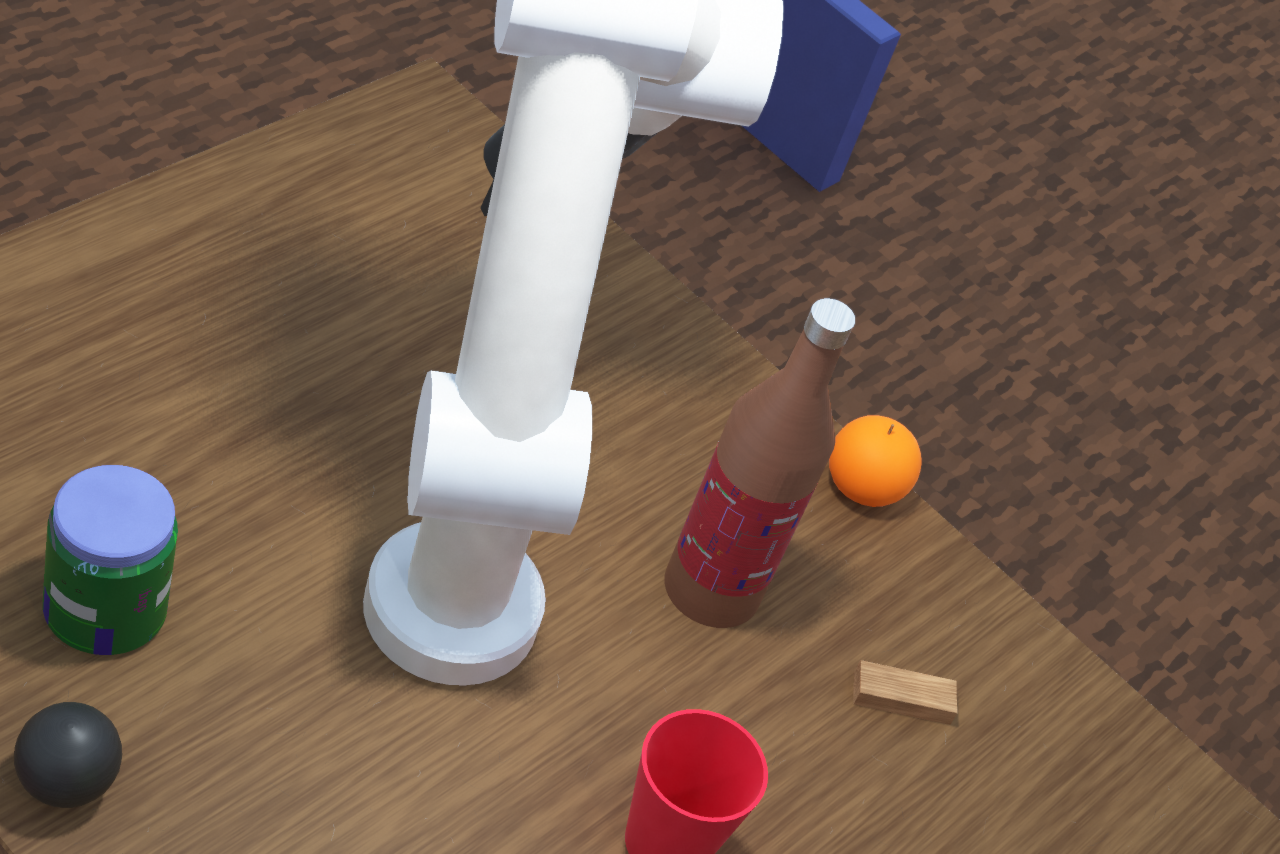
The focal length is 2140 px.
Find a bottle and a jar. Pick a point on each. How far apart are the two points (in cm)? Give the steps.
Bottle: pixel (760, 480), depth ≈ 147.6 cm
Jar: pixel (109, 560), depth ≈ 137.7 cm
Gap in the image plane ≈ 42.7 cm
Depth gap = 147.6 − 137.7 = 9.9 cm
Straight-line distance = √(gap in the image plane² + depth gap²) = √(42.7² + 9.9²) = 43.8 cm
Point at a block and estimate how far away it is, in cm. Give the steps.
Location: (905, 692)
Edge pixels: (854, 681), (956, 703)
Size in pixels = √((956 − 854)² + (703 − 681)²) = 104 px
Physical size ≈ 7.8 cm
Distance from the camera = focal length × physical size / size in pixels = 2140 × 7.8 / 104 = 160.5 cm
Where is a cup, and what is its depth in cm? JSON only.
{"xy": [695, 781], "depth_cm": 146.2}
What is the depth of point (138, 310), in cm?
166.7
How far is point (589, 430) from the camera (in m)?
1.384
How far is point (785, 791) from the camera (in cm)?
151.8
